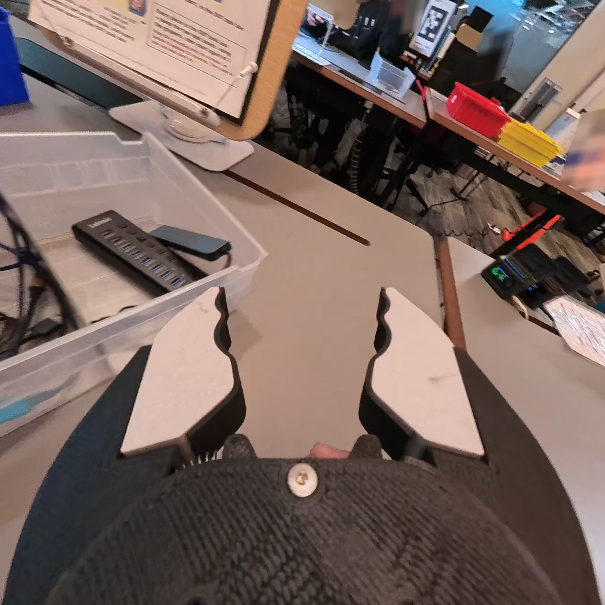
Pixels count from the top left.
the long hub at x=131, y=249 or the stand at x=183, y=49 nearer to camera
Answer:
The long hub.
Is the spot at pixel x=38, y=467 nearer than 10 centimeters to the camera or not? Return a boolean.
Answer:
false
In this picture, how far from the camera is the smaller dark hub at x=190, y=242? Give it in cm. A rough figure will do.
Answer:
Looks like 27 centimeters.
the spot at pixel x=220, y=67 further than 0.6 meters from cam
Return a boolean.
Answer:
false
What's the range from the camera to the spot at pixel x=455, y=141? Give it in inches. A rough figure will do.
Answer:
It's roughly 55 inches from the lens.
